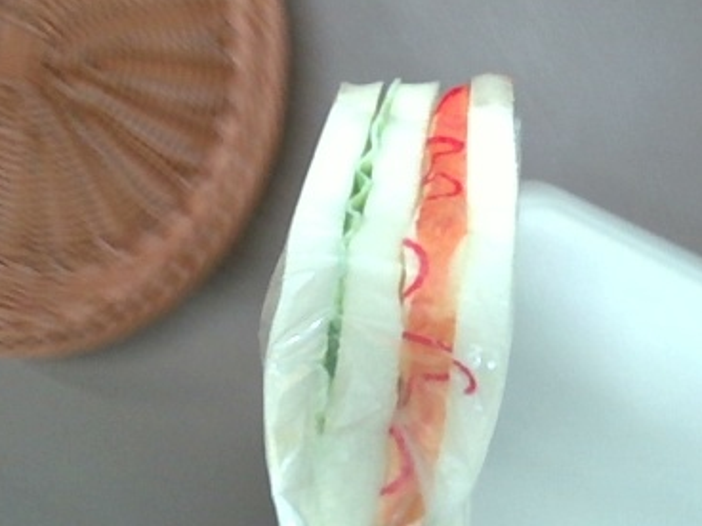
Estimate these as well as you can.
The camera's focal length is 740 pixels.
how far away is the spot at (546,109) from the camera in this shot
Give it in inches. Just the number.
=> 14.4
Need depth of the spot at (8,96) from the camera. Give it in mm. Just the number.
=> 402
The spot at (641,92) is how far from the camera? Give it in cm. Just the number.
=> 35.5
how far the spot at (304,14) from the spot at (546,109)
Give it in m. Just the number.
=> 0.130
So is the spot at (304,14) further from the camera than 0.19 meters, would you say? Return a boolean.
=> true
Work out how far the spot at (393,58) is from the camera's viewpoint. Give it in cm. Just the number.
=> 37.5
